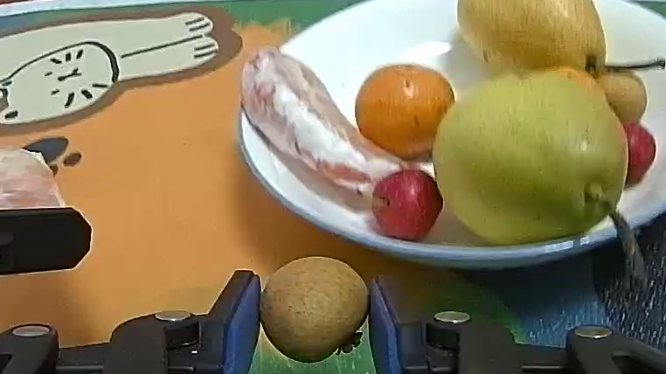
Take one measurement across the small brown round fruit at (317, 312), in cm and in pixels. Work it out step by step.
Actual span ≈ 2.2 cm
Endpoints: (292, 261), (337, 352)
Span in pixels = √((337 - 292)² + (352 - 261)²) = 102 px
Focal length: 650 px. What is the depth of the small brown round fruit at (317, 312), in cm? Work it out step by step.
Distance = focal length × actual span / span in pixels = 650 × 2.2 / 102 = 14.0 cm
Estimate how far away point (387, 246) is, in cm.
20.2
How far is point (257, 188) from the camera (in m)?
0.298
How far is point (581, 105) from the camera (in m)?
0.184
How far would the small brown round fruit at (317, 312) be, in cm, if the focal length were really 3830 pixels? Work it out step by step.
Distance = focal length × actual span / span in pixels = 3830 × 2.2 / 102 = 82.6 cm
